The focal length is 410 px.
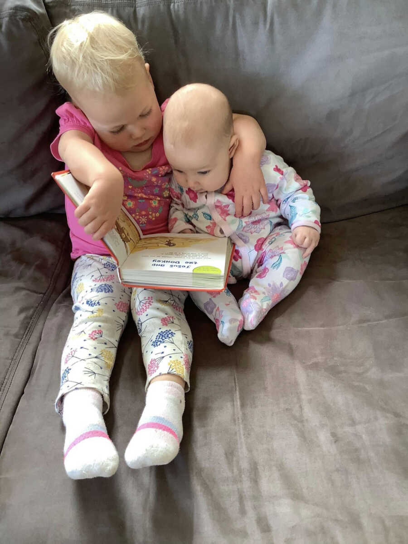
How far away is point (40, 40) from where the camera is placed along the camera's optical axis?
922 millimetres

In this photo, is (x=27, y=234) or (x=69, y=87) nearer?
(x=69, y=87)

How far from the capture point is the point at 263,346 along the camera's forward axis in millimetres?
837

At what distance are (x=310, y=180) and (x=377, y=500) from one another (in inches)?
29.2

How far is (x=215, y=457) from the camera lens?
0.69 m

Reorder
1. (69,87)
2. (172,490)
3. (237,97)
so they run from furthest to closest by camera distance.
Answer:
(237,97), (69,87), (172,490)

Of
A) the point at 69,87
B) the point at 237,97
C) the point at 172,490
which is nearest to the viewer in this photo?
the point at 172,490

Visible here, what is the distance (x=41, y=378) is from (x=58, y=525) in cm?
28

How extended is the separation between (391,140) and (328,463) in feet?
2.51

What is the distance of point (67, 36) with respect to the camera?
0.81 m

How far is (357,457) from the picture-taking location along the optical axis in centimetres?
67

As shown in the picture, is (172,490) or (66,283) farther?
(66,283)

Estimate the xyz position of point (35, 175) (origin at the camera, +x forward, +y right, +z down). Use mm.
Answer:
(1069, -445, -253)

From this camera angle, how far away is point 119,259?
830mm

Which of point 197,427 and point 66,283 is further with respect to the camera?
point 66,283

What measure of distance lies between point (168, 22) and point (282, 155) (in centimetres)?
41

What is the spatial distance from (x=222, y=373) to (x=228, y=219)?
0.38 metres

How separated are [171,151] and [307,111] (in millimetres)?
365

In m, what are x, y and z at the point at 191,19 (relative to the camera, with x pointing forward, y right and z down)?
(0.93, -0.03, -0.58)

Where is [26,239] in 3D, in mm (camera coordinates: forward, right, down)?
(1090, -475, -87)

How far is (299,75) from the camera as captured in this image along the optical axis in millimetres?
947

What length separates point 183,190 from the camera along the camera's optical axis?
1.01 meters

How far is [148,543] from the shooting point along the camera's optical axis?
0.61 m
